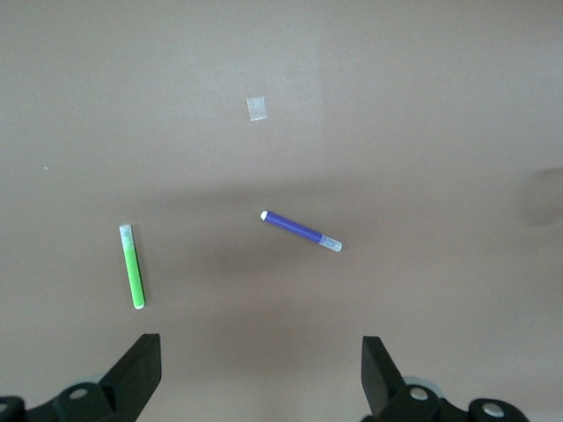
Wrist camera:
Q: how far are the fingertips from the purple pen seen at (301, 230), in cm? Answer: The gap is 35.2 centimetres.
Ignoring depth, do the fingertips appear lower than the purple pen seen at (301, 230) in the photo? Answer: Yes.
